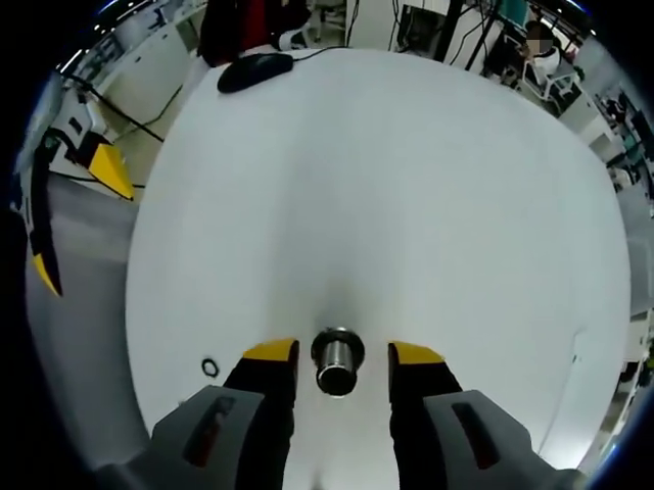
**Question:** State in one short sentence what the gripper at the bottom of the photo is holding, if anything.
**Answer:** It isn't holding anything; its fingers are open on either side of a metal part.

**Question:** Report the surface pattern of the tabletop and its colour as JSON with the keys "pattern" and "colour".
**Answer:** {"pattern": "plain", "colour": "white"}

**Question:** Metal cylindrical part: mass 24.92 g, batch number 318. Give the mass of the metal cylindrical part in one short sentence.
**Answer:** The metal cylindrical part has a mass of 24.92 g.

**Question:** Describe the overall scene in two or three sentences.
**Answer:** A wide-angle view looks down on a white tabletop in what appears to be an office or lab, with a metal cylindrical part, a small dark ring and a black computer mouse on it. Gripper fingers with yellow tips reach in from the bottom, and another similar gripper is visible at the left. Cables, furniture and people can be seen in the background.

**Question:** How far is the spot at pixel column 151, row 200 beyond the spot at pixel column 188, row 311 as seen from the camera in inches? Return JSON.
**Answer:** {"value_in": 1.1}

**Question:** Check whether the distance from the camera to the spot at pixel column 436, row 126 exceeds 20 inches. Return JSON.
**Answer:** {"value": false}

**Question:** what is distance of the large upright bolt near column 337, row 361 to the camera
(Unit: inches) Return JSON.
**Answer:** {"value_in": 3.6}

